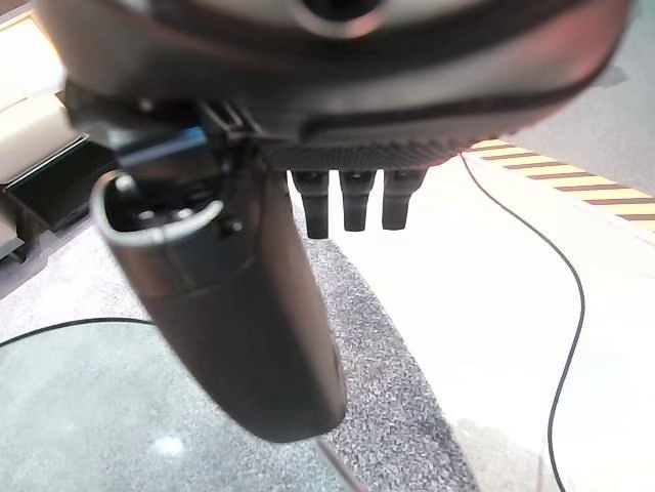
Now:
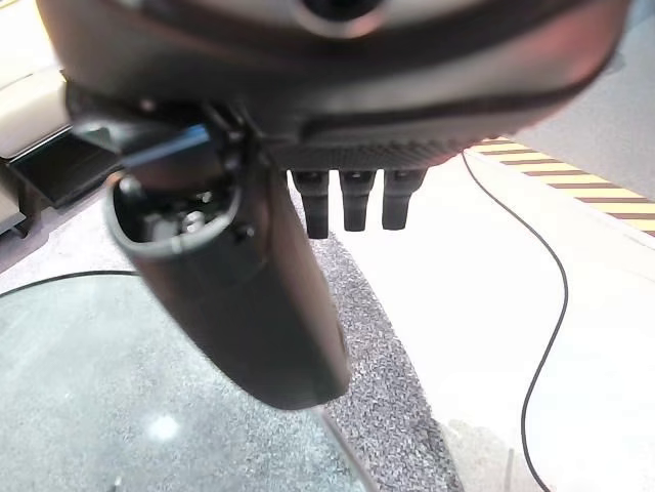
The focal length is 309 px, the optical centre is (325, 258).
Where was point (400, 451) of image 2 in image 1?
[422, 477]
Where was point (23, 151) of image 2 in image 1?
[19, 176]
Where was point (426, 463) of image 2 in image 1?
[450, 490]
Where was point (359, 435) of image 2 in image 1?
[377, 461]
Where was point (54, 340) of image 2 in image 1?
[55, 369]
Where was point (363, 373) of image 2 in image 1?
[378, 394]
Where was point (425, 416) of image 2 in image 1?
[445, 438]
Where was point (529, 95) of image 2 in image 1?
on the gripper
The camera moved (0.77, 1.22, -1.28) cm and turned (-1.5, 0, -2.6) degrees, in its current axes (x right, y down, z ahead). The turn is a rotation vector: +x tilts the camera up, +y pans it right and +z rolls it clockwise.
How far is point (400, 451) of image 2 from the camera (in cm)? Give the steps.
Match in image 1: (422, 477)
Lens distortion: small
With the camera's turn undone = (422, 477) rotated by (1.5, 0, 2.6) degrees = (411, 469)
Parallax in y = 469 − 451 = 18 px
Pixels from centre = 469 − 258 = 211 px
Depth = (focal length × move down − pixels from centre × move ahead) / parallax = (309 × 1.22 − 211 × (-1.28)) / 18 = (376.98 − (-270.08)) / 18 = 647.06 / 18 = 35.9 cm
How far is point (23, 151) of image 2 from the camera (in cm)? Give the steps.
Match in image 1: (19, 176)
Lens distortion: small
With the camera's turn undone = (19, 176) rotated by (1.5, 0, 2.6) degrees = (21, 153)
Parallax in x = 21 − 23 = -2 px, too small to triangulate
Estimated depth ≈ 107.2 cm
